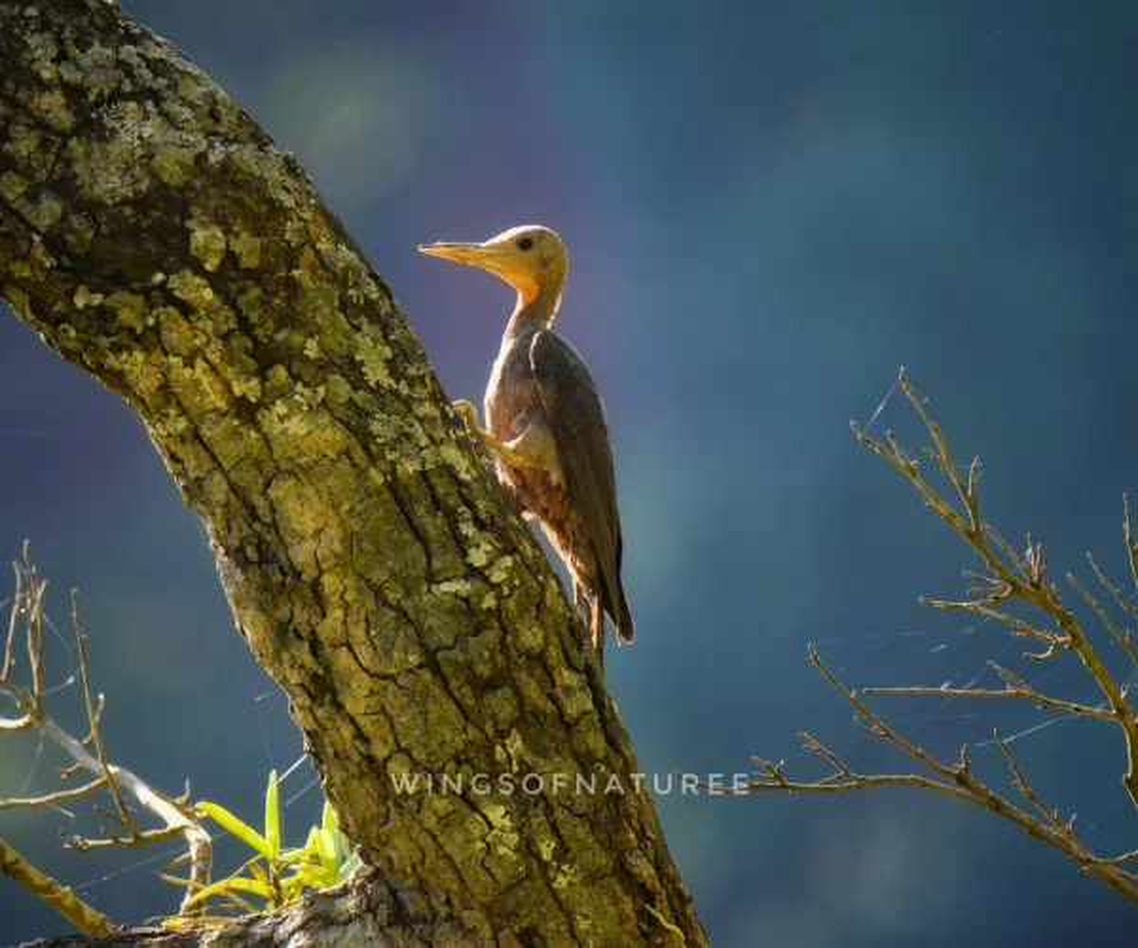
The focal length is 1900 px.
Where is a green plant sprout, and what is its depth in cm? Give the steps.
Location: (270, 865)
Endpoints: (164, 920), (346, 837)
Size in pixels = √((346 - 164)² + (920 - 837)²) = 200 px
Real size ≈ 15.8 cm
Distance from the camera = focal length · real size / size in pixels = 1900 · 15.8 / 200 = 150.1 cm
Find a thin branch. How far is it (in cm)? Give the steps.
Location: (95, 719)
Endpoints: (73, 590), (131, 835)
Size in pixels = √((131 - 73)² + (835 - 590)²) = 252 px
Real size ≈ 19.2 cm
Distance from the camera = focal length · real size / size in pixels = 1900 · 19.2 / 252 = 144.8 cm
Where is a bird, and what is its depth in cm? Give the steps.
Location: (549, 423)
Endpoints: (499, 234), (602, 666)
Size in pixels = √((602 - 499)² + (666 - 234)²) = 444 px
Real size ≈ 42.2 cm
Distance from the camera = focal length · real size / size in pixels = 1900 · 42.2 / 444 = 180.6 cm
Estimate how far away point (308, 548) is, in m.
1.214
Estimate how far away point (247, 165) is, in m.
1.219
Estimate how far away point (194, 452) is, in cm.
121.3
